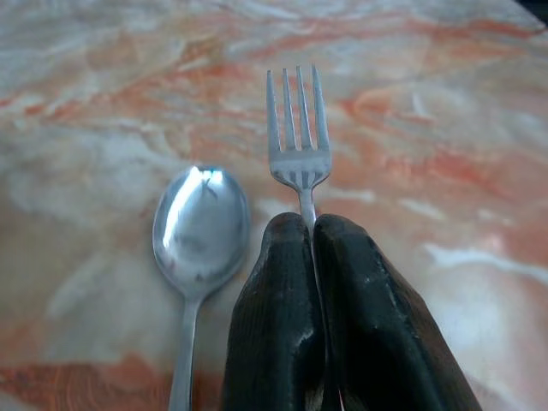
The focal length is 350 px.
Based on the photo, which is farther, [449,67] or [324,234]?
[449,67]

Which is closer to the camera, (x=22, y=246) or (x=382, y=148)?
(x=22, y=246)

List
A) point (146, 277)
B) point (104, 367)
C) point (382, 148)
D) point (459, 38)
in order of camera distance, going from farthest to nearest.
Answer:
point (459, 38), point (382, 148), point (146, 277), point (104, 367)

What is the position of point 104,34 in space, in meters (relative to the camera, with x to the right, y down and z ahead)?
(-0.158, -0.156, 0.317)

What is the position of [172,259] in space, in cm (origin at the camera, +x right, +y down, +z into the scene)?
(-4.0, 2.2, 13.5)

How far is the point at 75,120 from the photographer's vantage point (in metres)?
0.219

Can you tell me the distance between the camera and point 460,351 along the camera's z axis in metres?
0.124

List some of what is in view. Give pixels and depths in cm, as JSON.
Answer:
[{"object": "fork", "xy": [300, 163], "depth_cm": 13.5}]

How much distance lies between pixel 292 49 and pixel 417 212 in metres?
0.203

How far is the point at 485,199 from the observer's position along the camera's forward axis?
0.589ft

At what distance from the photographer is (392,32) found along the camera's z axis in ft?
1.119

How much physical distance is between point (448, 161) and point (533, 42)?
0.241 meters

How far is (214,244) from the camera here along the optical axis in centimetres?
14.0

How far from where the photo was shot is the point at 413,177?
189mm

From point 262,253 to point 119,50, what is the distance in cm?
28.9

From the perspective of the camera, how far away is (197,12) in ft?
1.195

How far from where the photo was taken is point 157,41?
0.309 meters

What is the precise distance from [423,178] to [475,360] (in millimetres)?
97
